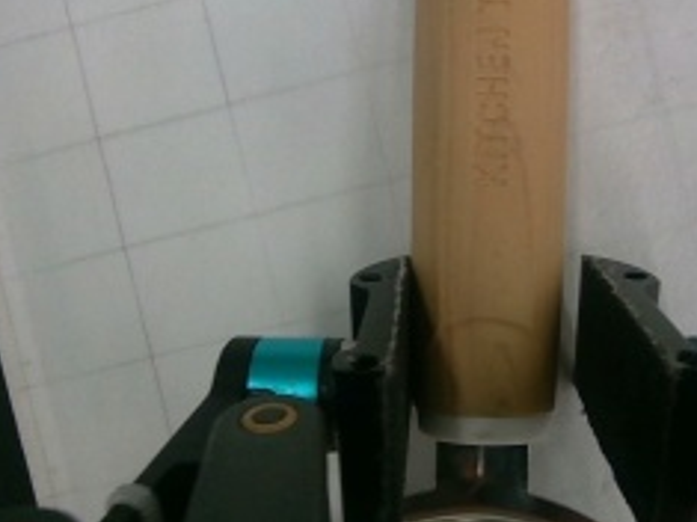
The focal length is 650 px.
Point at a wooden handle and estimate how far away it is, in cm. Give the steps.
Pixel: (490, 123)
Opposite edges: (413, 186), (565, 186)
Size in the image = 565 - 413 = 152 px
True size ≈ 2.1 cm
Depth = focal length × true size / size in the image = 650 × 2.1 / 152 = 9.0 cm
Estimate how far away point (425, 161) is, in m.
0.089
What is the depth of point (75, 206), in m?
0.112
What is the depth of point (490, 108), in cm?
8.6
